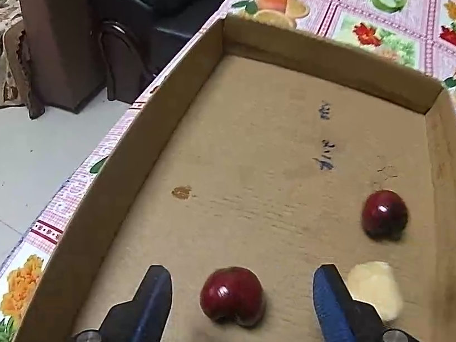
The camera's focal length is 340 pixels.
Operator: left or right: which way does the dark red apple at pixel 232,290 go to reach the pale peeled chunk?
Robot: Right
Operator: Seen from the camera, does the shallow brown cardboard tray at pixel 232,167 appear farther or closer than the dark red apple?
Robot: Farther
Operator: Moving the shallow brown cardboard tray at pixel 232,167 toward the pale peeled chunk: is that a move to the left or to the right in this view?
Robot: Right
